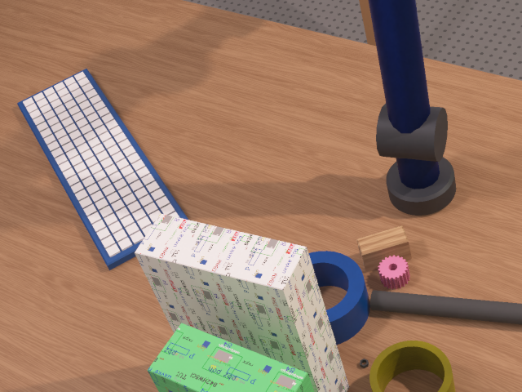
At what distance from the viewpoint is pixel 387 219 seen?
1406mm

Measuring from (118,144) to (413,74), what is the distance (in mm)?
545

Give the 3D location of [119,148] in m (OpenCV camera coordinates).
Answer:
(-0.217, -0.073, 1.607)

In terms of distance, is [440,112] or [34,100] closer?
[440,112]

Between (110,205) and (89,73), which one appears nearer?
(110,205)

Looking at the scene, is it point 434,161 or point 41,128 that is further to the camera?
point 41,128

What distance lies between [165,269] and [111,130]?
0.578 meters

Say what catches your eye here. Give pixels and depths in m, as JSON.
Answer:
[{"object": "block", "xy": [383, 247], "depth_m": 1.327}, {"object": "box", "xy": [244, 294], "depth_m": 1.066}]

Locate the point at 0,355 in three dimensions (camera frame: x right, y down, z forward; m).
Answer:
(-0.347, 0.212, 1.399)

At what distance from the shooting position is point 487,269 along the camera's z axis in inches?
51.67

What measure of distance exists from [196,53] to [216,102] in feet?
0.450

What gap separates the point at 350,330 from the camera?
1279 mm

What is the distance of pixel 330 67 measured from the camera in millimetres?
1645

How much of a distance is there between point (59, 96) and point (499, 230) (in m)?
0.770

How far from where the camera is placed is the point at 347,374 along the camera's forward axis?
1.255 meters

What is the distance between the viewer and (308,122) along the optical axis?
5.154 feet

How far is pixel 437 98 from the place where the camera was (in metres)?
1.542

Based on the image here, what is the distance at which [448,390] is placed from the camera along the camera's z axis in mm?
1157
